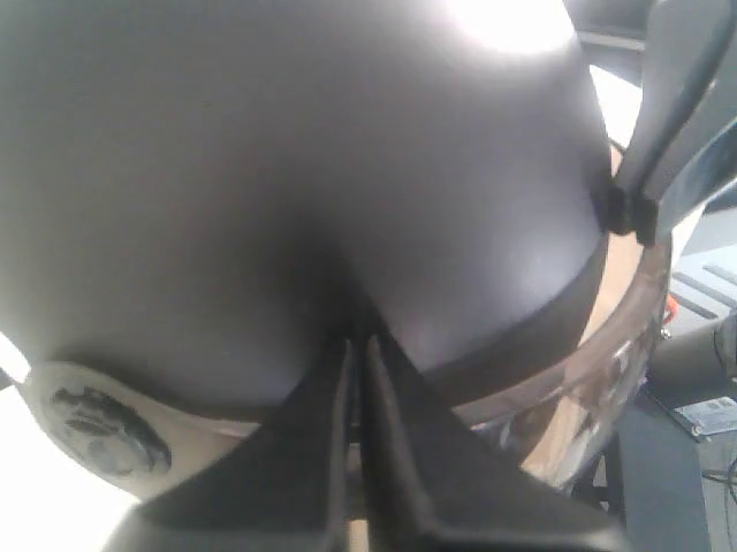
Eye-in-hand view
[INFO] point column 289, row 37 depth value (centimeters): 10.7
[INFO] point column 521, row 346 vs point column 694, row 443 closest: point column 521, row 346
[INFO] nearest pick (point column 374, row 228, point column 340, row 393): point column 340, row 393
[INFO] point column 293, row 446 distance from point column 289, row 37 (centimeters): 7.4
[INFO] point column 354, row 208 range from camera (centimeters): 11.4
